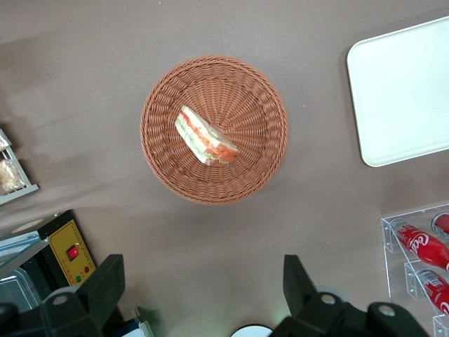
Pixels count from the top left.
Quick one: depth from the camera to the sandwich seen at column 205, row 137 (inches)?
19.1 in.
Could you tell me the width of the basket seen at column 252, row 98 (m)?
0.291 m.
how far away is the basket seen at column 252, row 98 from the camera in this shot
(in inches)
22.0 in.
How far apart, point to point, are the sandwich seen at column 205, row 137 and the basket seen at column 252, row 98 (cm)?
14.9 cm.
